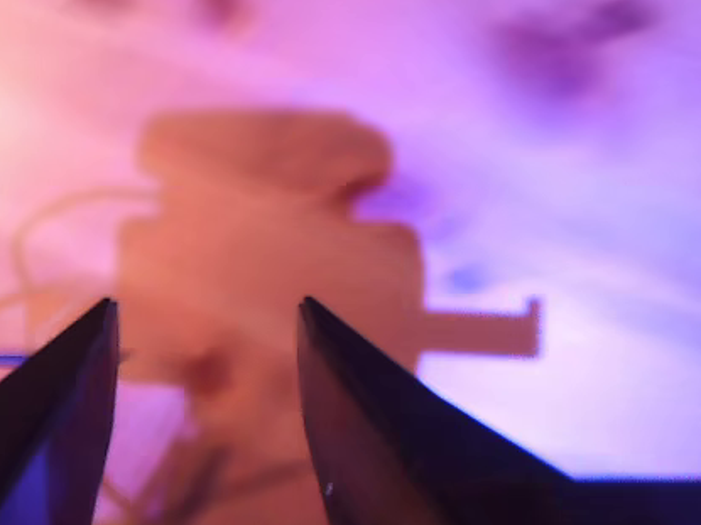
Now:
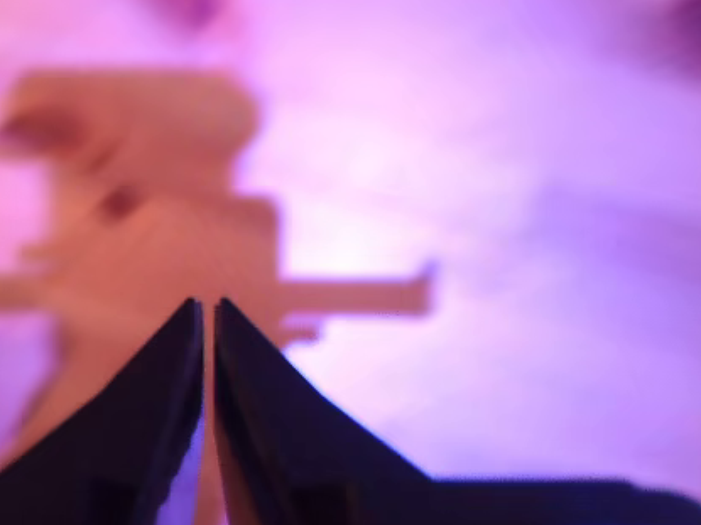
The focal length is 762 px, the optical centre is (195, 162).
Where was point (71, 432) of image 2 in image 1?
on the gripper
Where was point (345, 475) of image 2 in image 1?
on the gripper
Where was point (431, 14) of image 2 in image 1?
out of view
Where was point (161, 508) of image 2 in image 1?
on the gripper
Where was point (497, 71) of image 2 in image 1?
out of view
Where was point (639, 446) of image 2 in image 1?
out of view
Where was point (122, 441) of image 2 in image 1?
on the gripper
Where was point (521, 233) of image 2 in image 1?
out of view
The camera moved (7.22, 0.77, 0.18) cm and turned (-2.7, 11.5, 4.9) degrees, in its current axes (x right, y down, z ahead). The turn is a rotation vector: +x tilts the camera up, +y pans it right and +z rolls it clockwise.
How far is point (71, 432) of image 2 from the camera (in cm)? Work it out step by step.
In image 1: it moves with the camera, so can't triangulate
Depth ≈ 8.7 cm
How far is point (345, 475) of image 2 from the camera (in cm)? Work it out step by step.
In image 1: it moves with the camera, so can't triangulate
Depth ≈ 7.8 cm
